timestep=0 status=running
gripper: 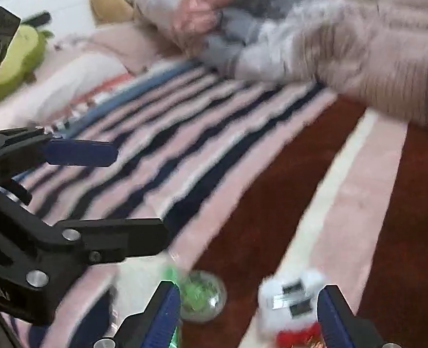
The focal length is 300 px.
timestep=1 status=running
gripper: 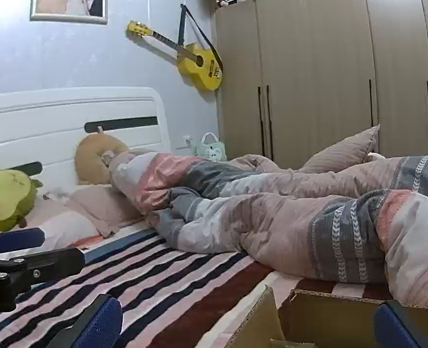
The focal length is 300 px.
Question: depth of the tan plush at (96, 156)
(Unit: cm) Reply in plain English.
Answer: The depth is 135.9 cm.

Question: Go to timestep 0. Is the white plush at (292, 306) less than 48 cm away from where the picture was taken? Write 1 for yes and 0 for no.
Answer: 1

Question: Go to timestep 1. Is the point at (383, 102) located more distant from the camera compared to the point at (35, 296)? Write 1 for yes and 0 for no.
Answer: 1

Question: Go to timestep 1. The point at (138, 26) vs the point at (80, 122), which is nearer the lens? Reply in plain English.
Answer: It looks like the point at (80, 122) is nearer.

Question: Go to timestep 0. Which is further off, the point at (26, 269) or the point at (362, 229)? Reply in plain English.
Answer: Probably the point at (362, 229).

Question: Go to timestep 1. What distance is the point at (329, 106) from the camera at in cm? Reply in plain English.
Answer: 200.3 cm from the camera.

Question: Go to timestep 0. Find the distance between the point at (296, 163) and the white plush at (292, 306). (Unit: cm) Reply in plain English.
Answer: The distance is about 20.6 cm.

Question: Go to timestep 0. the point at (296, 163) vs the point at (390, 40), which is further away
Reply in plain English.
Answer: Probably the point at (390, 40).

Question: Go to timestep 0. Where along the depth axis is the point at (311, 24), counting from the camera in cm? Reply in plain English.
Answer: Approximately 57.4 cm.

